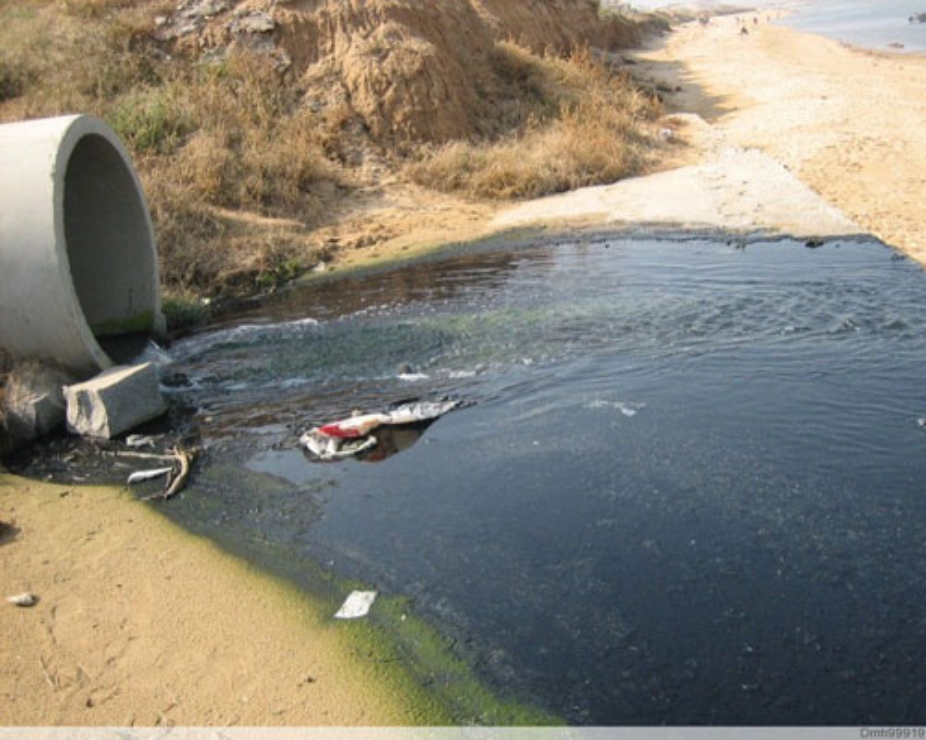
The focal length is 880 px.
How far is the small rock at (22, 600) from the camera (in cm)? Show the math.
Edge pixels: (7, 603), (38, 596)
Actual size ≈ 16.6 cm
Size in the image = √((38 - 7)² + (603 - 596)²) = 32 px
Depth = focal length × actual size / size in the image = 880 × 16.6 / 32 = 456.5 cm
